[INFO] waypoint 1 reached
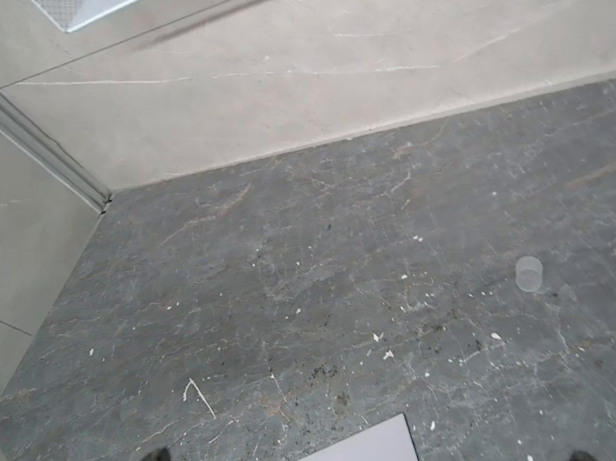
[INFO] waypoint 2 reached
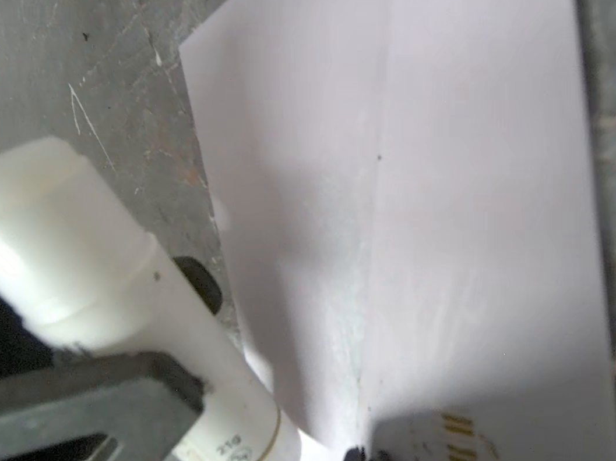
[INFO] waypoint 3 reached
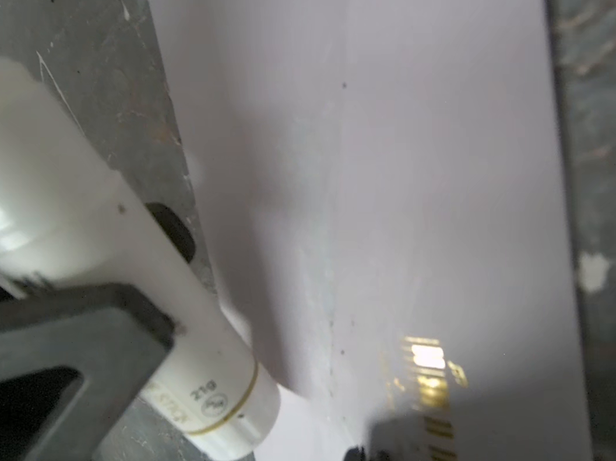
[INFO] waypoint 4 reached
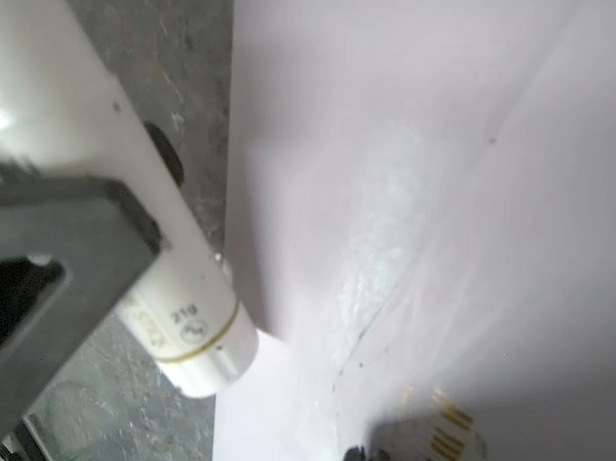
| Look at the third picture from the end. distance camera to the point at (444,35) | 0.06 m |
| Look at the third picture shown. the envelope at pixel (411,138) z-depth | 0.07 m |
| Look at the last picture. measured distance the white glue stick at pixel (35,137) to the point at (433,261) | 0.07 m |
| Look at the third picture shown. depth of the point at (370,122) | 0.08 m |
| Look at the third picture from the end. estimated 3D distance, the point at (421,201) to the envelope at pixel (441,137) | 0.01 m |
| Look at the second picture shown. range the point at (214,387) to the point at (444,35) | 0.08 m |
